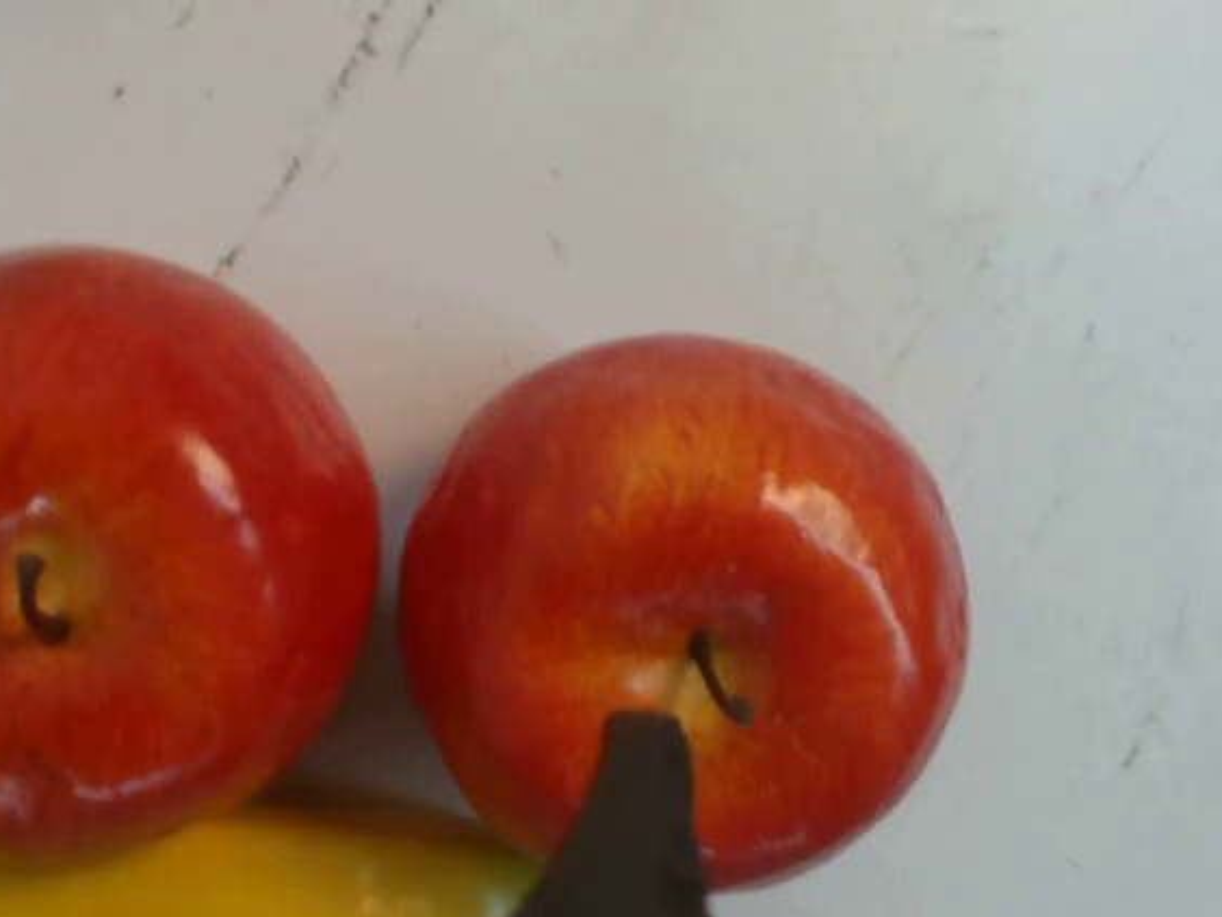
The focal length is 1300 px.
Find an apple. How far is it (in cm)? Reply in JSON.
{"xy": [681, 525], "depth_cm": 16.1}
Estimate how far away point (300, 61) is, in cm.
20.7
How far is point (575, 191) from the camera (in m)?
0.214
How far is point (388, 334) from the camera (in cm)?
21.6
